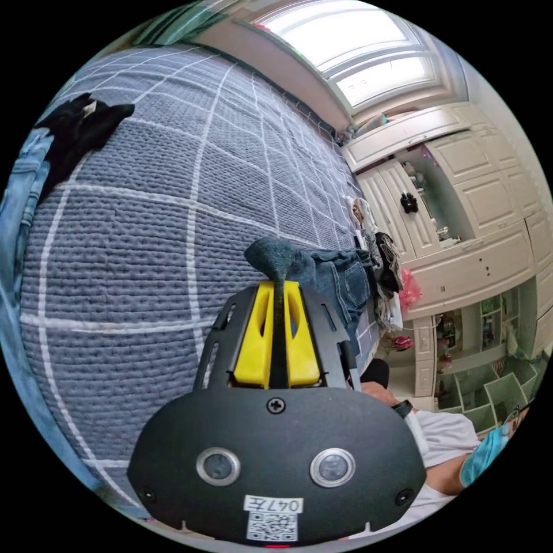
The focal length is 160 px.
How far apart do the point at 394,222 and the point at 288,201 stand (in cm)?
130.7

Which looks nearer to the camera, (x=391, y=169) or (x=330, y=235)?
(x=330, y=235)

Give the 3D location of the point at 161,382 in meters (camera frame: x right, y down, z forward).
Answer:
(-0.125, 0.107, 0.123)

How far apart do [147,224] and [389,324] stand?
1080 millimetres

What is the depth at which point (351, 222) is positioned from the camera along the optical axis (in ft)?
2.799

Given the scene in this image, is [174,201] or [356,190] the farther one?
[356,190]

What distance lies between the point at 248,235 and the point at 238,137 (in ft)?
0.991

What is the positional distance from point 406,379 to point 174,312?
2302mm

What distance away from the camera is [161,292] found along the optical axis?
0.495ft

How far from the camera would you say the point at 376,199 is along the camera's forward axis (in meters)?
1.282

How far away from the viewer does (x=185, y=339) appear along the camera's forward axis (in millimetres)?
158

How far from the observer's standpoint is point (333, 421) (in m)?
0.041

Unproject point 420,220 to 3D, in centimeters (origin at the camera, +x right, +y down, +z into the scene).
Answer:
(121.0, -51.2, 102.2)

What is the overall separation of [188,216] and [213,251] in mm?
61

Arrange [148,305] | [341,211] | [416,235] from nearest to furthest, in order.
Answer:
[148,305], [341,211], [416,235]

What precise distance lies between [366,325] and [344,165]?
4.991ft

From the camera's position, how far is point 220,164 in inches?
10.08

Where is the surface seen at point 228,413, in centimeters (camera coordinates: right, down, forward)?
(-1.8, 4.6, 4.3)

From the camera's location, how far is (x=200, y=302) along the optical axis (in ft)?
0.603

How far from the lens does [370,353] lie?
66.6cm

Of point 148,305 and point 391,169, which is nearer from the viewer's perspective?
point 148,305

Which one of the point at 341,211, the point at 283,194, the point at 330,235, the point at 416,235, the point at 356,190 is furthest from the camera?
the point at 356,190

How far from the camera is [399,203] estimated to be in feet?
3.717
